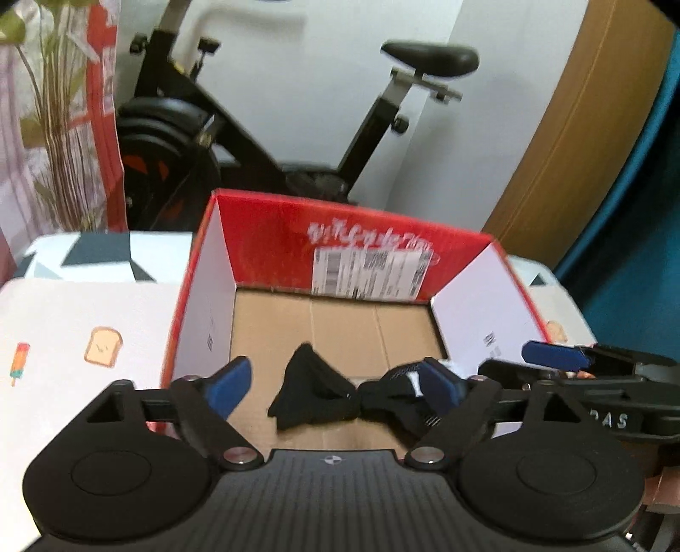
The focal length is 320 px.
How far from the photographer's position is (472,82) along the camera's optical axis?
72.3 cm

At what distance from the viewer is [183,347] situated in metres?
0.17

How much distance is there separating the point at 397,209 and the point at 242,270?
3.194ft

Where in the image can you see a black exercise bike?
(255, 140)

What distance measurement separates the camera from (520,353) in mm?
271

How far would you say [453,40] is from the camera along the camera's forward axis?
76.3cm

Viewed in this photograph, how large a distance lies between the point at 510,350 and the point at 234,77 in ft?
3.30

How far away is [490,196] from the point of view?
0.70 metres

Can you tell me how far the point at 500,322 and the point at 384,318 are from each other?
0.14 metres

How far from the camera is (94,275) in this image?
1.019ft

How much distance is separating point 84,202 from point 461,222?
90.2 cm

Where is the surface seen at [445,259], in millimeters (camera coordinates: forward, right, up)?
(346, 126, 31)

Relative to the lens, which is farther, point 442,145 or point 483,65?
point 442,145

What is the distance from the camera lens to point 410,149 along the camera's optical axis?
3.559 feet

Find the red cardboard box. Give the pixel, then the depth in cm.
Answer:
[272,251], 31.3 cm

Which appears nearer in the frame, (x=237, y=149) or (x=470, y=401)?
(x=470, y=401)

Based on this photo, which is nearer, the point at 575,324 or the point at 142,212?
the point at 575,324

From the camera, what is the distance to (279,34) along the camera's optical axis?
72.3 centimetres

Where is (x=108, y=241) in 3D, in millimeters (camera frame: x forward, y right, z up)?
(356, -313, 63)
